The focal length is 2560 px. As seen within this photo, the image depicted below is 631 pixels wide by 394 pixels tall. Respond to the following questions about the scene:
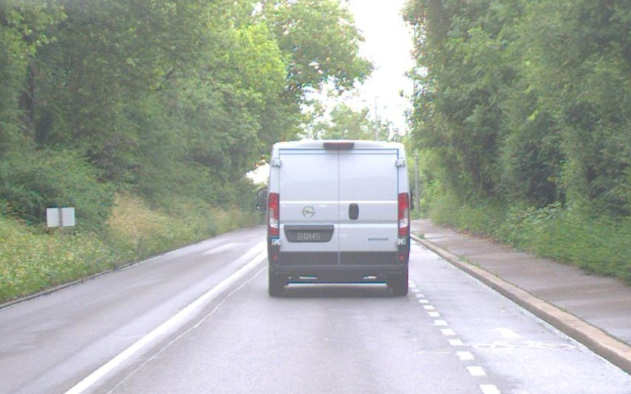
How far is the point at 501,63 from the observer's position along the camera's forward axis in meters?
58.3

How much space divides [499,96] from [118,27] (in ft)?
43.8

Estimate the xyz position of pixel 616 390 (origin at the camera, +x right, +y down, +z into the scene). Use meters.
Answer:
(2.19, 1.40, 18.61)

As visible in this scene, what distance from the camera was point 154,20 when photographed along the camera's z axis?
77.3 meters

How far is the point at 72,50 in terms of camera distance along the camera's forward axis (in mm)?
73139

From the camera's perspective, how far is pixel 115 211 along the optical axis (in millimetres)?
61455

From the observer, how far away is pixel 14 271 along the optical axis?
40.0m

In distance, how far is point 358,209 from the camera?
35489 mm

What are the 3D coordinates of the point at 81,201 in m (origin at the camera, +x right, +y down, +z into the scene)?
(-5.12, 0.09, 55.97)

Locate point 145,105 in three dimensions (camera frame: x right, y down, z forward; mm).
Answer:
(-5217, -2798, 78688)

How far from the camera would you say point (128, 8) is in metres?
75.8

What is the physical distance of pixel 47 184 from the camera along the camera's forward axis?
5889 cm

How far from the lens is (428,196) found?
116ft

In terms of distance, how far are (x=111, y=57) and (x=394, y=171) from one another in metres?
41.3
